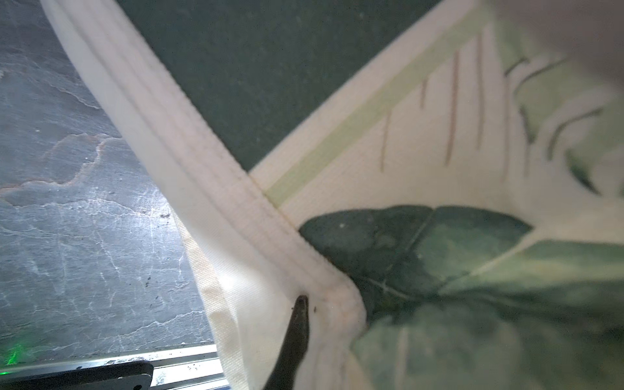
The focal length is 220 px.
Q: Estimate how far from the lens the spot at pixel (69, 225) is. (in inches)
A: 5.9 inches.
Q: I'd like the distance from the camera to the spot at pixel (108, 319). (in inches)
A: 7.0 inches.
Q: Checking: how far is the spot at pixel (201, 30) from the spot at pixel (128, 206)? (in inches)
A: 6.2 inches.
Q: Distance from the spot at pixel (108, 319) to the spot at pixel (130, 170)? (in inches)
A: 4.8 inches.
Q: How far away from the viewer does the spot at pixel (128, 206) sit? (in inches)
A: 6.4 inches.
